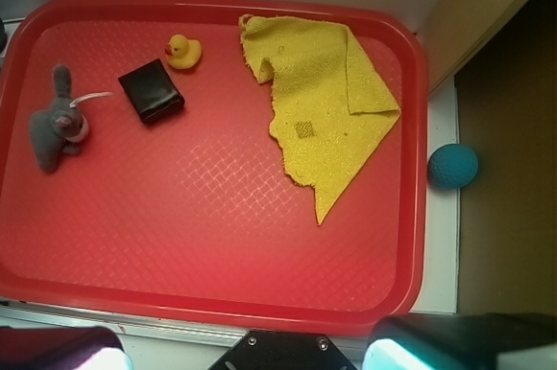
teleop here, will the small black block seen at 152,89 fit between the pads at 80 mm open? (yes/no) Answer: Yes
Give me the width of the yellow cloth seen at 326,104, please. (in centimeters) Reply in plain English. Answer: The real width of the yellow cloth seen at 326,104 is roughly 12.0 cm.
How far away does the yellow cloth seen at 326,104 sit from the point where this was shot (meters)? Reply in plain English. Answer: From the viewpoint of this photo, the yellow cloth seen at 326,104 is 0.295 m away.
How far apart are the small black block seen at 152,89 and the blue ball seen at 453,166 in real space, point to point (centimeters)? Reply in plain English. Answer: distance from the small black block seen at 152,89 to the blue ball seen at 453,166 is roughly 27.8 cm
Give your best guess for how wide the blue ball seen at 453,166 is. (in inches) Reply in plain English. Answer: The width of the blue ball seen at 453,166 is 1.7 in.
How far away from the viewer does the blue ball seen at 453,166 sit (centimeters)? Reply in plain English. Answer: The camera sees the blue ball seen at 453,166 at a depth of 26.8 cm.
